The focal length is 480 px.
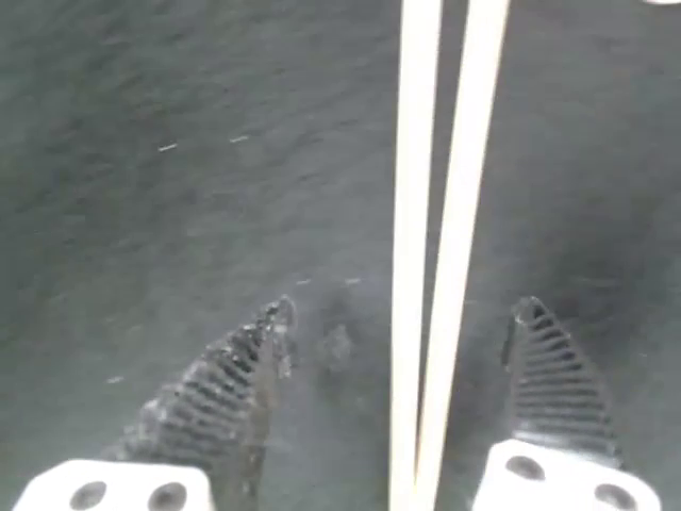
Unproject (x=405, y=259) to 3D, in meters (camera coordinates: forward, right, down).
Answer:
(0.136, 0.015, 0.001)

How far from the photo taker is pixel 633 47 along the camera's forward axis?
131 millimetres

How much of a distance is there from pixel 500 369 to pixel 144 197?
0.11m

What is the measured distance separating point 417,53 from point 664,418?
138 millimetres

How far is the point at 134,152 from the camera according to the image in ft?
0.41

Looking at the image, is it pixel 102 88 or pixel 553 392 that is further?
pixel 102 88

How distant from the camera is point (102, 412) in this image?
137 mm

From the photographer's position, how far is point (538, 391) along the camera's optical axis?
92 mm

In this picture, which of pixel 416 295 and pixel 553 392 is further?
pixel 416 295

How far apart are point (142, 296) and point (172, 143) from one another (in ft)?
0.14

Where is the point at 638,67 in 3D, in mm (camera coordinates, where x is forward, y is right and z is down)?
(133, 79, -52)

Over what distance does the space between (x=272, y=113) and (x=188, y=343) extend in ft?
0.22

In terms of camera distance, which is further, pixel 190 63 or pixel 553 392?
pixel 190 63

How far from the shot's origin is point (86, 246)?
12.8 cm

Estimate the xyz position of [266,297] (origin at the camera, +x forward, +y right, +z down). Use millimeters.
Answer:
(135, -24, 12)

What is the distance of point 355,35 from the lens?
12.4cm

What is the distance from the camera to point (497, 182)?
135mm

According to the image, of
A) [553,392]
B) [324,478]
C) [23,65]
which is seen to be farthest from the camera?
[324,478]

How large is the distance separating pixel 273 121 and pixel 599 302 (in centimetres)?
10.9

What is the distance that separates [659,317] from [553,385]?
0.08 meters

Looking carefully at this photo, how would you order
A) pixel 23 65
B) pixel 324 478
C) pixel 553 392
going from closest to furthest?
1. pixel 553 392
2. pixel 23 65
3. pixel 324 478

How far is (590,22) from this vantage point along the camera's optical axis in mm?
129

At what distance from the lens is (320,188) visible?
131 mm
